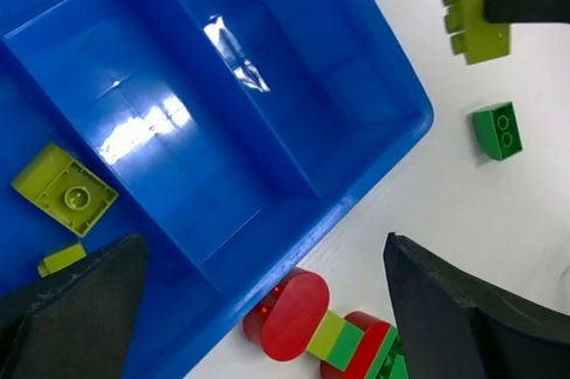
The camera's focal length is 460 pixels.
Q1. A person facing the same way as the camera: which side of the green lego near column 57, row 183 is the yellow-green brick near column 331, row 326 on for them, left or right?
A1. right

Q2. Suppose wrapping paper unrolled sideways across the frame reached the yellow-green brick near column 331, row 326 first and the green lego near column 57, row 183 second. Which edge, left or right, did it start at?
A2. right

